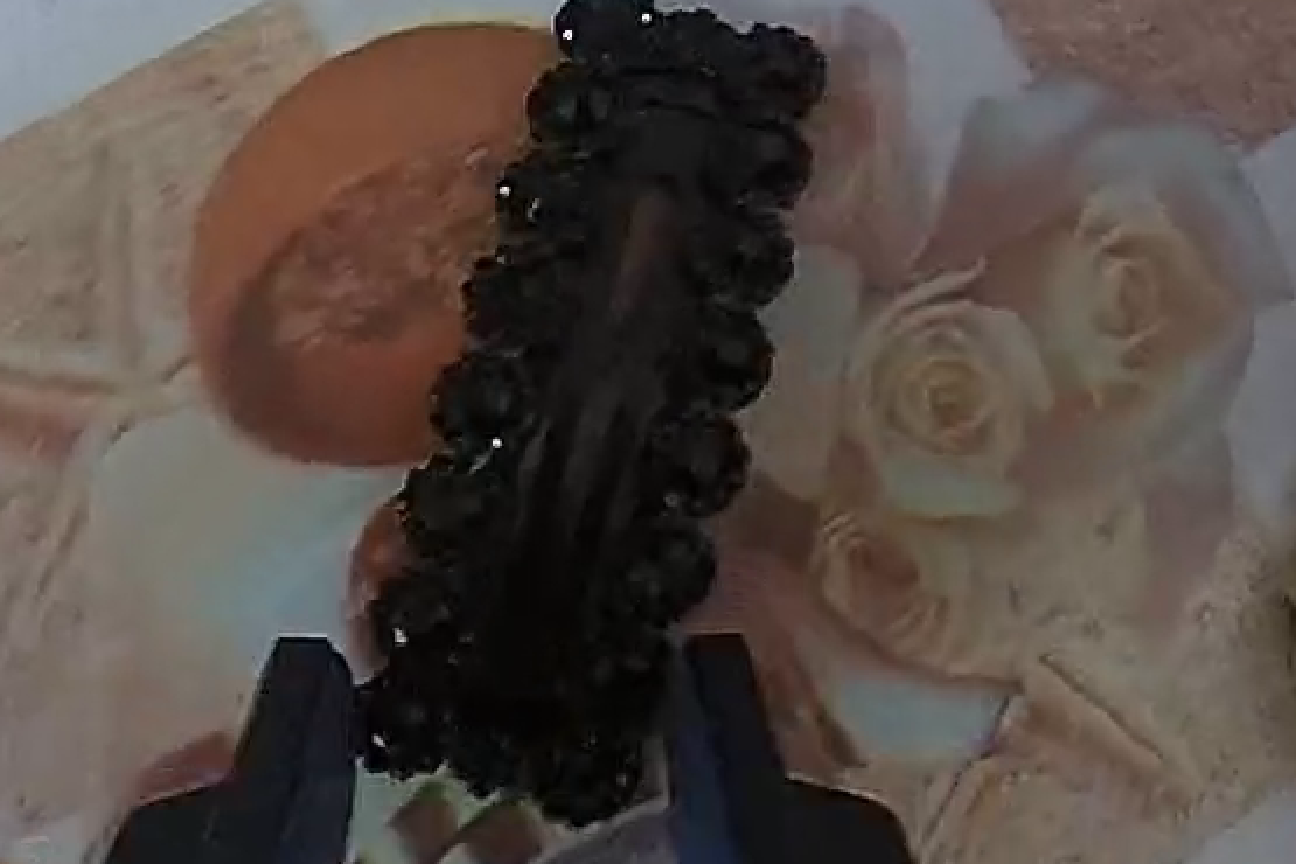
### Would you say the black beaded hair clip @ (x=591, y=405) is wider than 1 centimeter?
Yes

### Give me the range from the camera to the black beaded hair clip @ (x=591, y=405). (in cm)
Maybe 12.5 centimeters.

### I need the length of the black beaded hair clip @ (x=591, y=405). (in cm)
7.8 centimeters.

